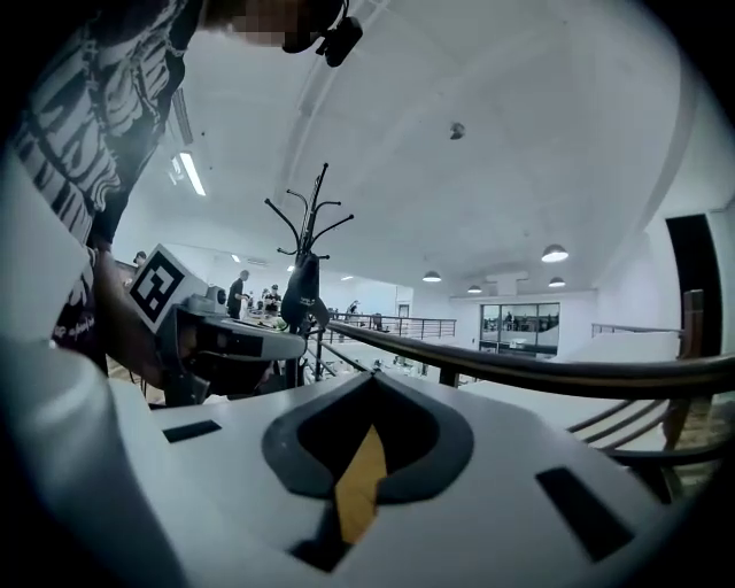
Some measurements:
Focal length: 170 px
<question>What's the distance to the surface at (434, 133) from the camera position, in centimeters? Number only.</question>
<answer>191</answer>
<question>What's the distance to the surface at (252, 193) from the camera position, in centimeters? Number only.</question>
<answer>315</answer>
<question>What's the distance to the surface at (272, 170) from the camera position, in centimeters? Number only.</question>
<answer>260</answer>
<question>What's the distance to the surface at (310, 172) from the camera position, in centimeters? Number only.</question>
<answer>285</answer>
